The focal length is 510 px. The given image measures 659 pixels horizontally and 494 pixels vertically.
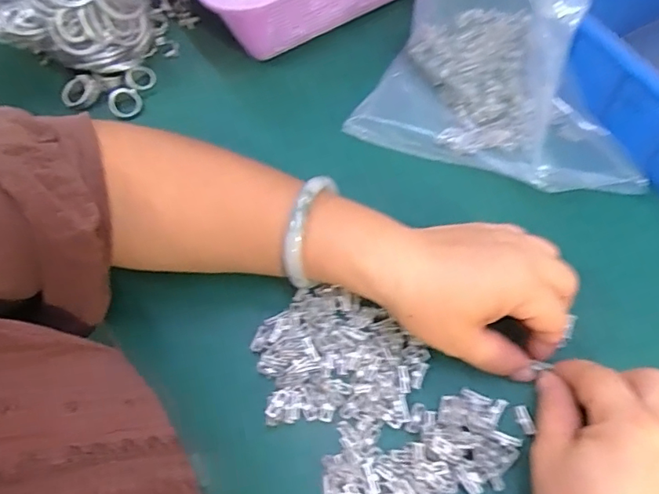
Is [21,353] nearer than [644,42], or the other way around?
[21,353]

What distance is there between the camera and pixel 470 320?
0.273m

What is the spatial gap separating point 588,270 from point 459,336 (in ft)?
0.436

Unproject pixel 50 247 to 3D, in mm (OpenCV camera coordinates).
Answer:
(-143, 0, 265)

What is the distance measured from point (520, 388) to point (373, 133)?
0.680 feet

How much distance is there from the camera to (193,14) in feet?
1.512

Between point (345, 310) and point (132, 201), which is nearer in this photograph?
point (132, 201)

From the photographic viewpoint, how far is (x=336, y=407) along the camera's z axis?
0.983 ft

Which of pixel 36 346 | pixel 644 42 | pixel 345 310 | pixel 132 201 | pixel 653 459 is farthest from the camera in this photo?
pixel 644 42

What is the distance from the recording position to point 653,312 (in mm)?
340

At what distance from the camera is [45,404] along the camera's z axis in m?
0.235

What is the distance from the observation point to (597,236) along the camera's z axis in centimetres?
35.5

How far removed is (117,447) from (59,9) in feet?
1.061

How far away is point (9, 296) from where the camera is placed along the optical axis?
0.263 metres

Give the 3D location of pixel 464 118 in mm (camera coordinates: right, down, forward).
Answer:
(104, -100, 398)

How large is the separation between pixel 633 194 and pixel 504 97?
115 mm

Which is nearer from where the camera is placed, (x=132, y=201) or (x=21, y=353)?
(x=21, y=353)

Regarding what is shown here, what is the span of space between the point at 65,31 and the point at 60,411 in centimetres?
30.0

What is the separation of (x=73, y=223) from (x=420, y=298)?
0.185 meters

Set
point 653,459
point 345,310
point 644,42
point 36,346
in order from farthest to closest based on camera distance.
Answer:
point 644,42 > point 345,310 > point 36,346 > point 653,459

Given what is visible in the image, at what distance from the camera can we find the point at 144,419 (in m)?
0.273

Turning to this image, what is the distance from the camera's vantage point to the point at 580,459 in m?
0.237

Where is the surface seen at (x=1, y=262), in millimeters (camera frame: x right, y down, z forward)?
(-160, 7, 252)
